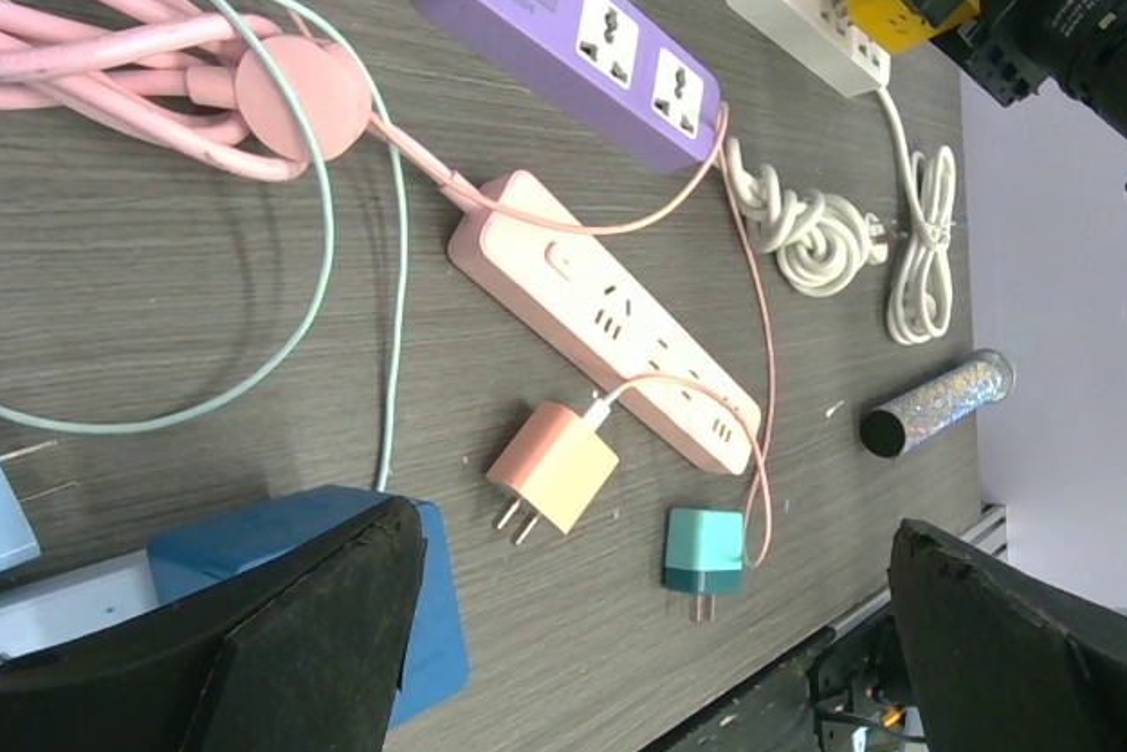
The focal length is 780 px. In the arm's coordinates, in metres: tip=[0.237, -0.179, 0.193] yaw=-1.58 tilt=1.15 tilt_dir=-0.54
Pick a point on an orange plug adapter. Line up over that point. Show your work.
Orange plug adapter: pixel (554, 464)
Where the gripper would land: (310, 497)
Error right in the image ≈ 0.105 m
Error up in the image ≈ 0.010 m
Image right, in the arm's axes = (cos(yaw), sin(yaw)) = (cos(-1.58), sin(-1.58)) = (-0.009, -1.000)
Image up, in the arm's axes = (-sin(yaw), cos(yaw)) = (1.000, -0.009)
Move = error right × image right + error up × image up = 0.105 × (-0.009, -1.000) + 0.010 × (1.000, -0.009) = (0.009, -0.105) m
Goal = tip + move = (0.237, -0.179) + (0.009, -0.105) = (0.246, -0.284) m
Distance to move = √(0.009² + (-0.105)²) = 0.105 m
Lined up before the move (within 0.02 m)? 0.105 ≥ 0.02, so no
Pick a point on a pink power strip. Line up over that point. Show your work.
Pink power strip: pixel (549, 273)
Where the gripper would land: (310, 497)
Error right in the image ≈ 0.101 m
Error up in the image ≈ 0.091 m
Image right, in the arm's axes = (cos(yaw), sin(yaw)) = (cos(-1.58), sin(-1.58)) = (-0.009, -1.000)
Image up, in the arm's axes = (-sin(yaw), cos(yaw)) = (1.000, -0.009)
Move = error right × image right + error up × image up = 0.101 × (-0.009, -1.000) + 0.091 × (1.000, -0.009) = (0.090, -0.102) m
Goal = tip + move = (0.237, -0.179) + (0.090, -0.102) = (0.327, -0.281) m
Distance to move = √(0.090² + (-0.102)²) = 0.136 m
Lined up before the move (within 0.02 m)? 0.136 ≥ 0.02, so no
